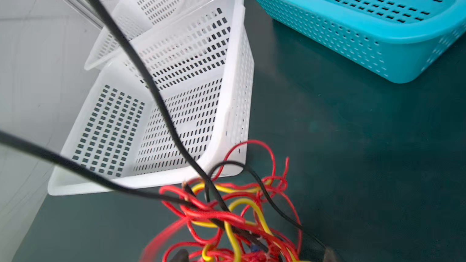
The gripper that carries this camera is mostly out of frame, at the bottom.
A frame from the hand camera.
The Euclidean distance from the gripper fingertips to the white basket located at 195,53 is 36 centimeters.
